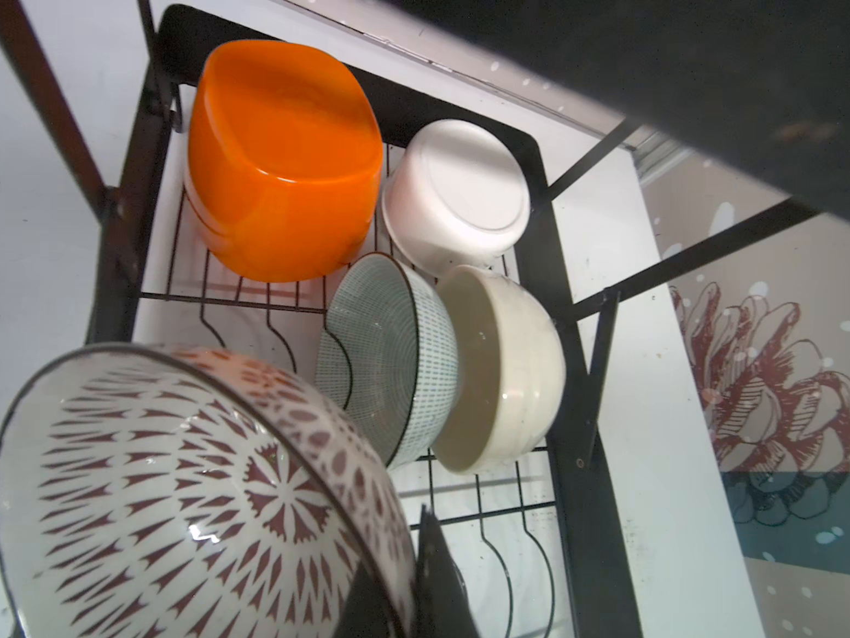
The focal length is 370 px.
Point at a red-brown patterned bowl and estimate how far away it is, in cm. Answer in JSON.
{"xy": [200, 499], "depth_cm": 12.5}
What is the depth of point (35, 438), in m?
0.093
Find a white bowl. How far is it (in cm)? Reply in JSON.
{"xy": [455, 193], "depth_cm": 24.9}
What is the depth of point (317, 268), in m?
0.233
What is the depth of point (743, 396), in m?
0.442
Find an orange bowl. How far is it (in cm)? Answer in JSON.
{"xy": [280, 170], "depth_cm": 17.2}
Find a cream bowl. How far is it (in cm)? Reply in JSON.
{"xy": [502, 370], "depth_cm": 16.9}
